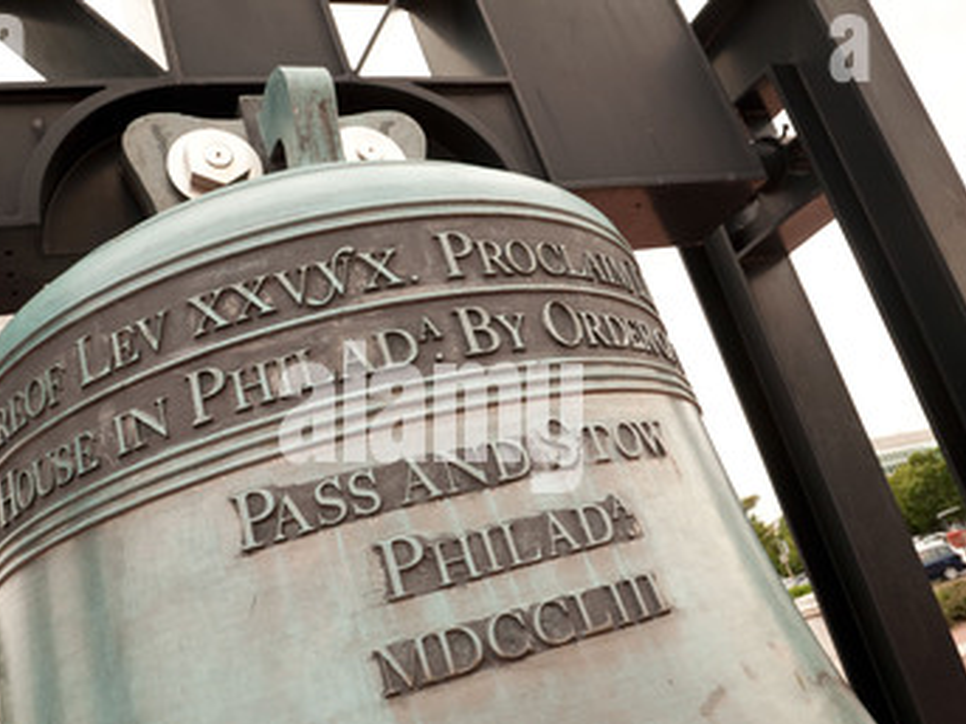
the metal bracket length: 0.58 meters
the metal bolt near column 209, row 161 camera depth: 2.10 meters
